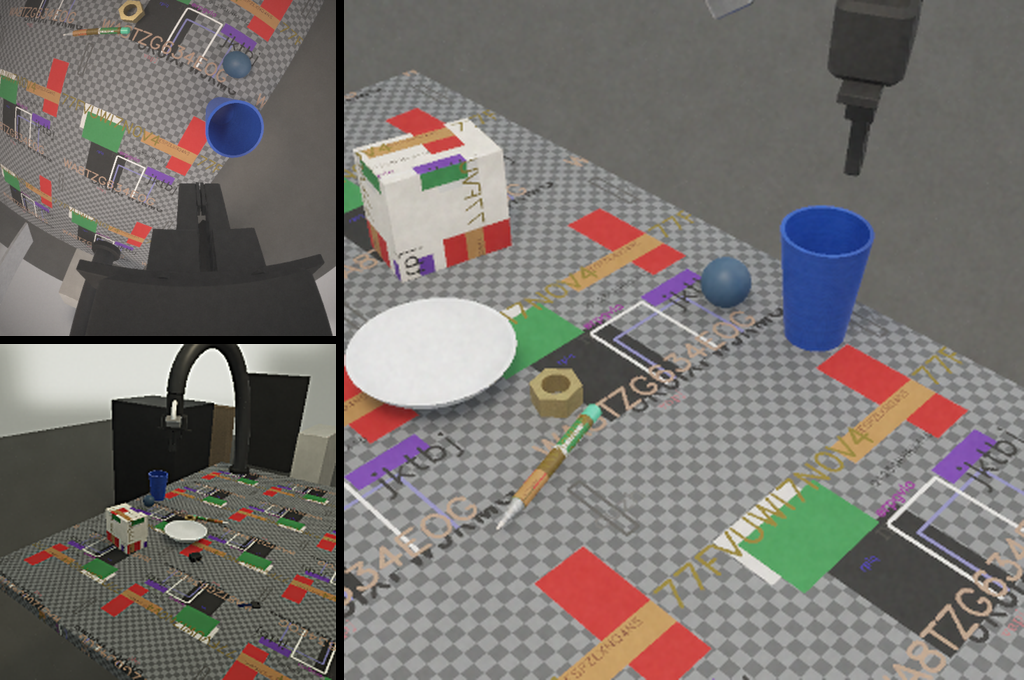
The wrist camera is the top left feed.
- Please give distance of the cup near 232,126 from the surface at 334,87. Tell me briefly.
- The straight-line distance between the cup near 232,126 and the surface at 334,87 is 1.252 metres.
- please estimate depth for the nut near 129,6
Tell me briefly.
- In this image, the depth of the nut near 129,6 is roughly 0.175 metres.
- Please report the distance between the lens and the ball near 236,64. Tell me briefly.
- Along the camera's viewing axis, the ball near 236,64 is 0.184 metres out.
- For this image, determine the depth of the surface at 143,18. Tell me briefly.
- The surface at 143,18 appears at a camera distance of 0.191 metres.
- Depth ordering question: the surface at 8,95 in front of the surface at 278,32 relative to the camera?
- No.
